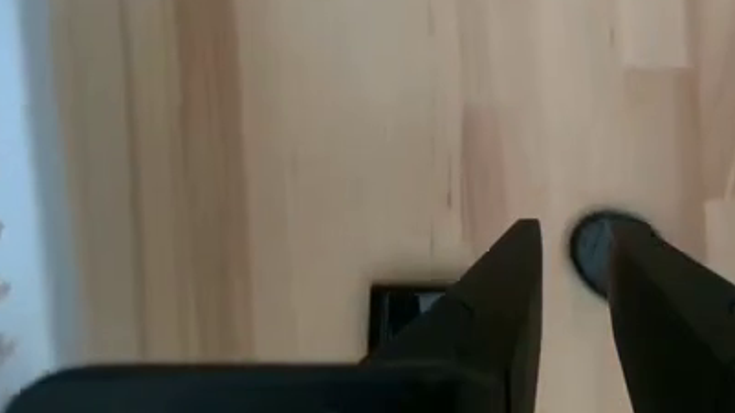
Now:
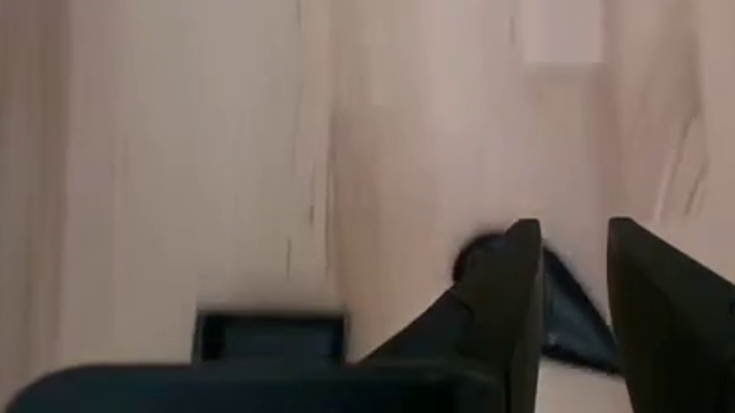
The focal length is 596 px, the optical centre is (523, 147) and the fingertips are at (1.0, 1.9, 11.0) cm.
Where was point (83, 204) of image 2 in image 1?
[261, 196]
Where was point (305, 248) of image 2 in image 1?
[445, 228]
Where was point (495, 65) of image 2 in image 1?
[598, 65]
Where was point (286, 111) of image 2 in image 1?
[424, 110]
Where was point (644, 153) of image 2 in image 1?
[718, 141]
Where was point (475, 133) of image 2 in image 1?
[581, 126]
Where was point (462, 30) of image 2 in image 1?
[570, 36]
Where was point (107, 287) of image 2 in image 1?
[287, 266]
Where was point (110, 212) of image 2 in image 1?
[284, 202]
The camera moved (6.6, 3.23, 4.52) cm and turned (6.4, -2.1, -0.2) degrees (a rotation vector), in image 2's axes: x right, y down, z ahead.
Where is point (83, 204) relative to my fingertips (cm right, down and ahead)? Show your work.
In image 1: (261, 196)
Lens distortion: small
With the camera's turn undone = (261, 196) rotated by (-6.4, 2.1, 0.2) degrees = (283, 262)
Shift in x = 283 - 83 = 200 px
Pixels from centre = 283 - 523 = -240 px
Depth = (focal length · move right - pixels from centre · move ahead) / shift = (596 · 6.6 - (-240) · 4.52) / 200 = (3933.6 - (-1084.8)) / 200 = 5018.4 / 200 = 25.1 cm
Right of the camera ≈ -18.8 cm
Down from the camera ≈ 2.5 cm
From the fingertips = (right, down, depth) - fingertips = (-18.8, 2.5, 25.1) - (1.0, 1.9, 11.0) = (-19.8, 0.6, 14.1) cm
Between the fingers? no
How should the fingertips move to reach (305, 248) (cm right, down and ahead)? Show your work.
In image 1: (445, 228)
Lens distortion: small
With the camera's turn undone = (445, 228) rotated by (-6.4, 2.1, 0.2) degrees = (465, 296)
Shift in x = 465 - 305 = 160 px
Pixels from centre = 465 - 523 = -58 px
Depth = (focal length · move right - pixels from centre · move ahead) / shift = (596 · 6.6 - (-58) · 4.52) / 160 = (3933.6 - (-262.16)) / 160 = 4195.76 / 160 = 26.2 cm
Right of the camera = (x - centre x) · depth / focal length = (305 - 523) · 26.2 / 596 = -9.6 cm
Down from the camera = (y - centre y) · depth / focal length = (248 - 147) · 26.2 / 596 = 4.4 cm
From the fingertips = (right, down, depth) - fingertips = (-9.6, 4.4, 26.2) - (1.0, 1.9, 11.0) = (-10.6, 2.5, 15.2) cm
Between the fingers? no
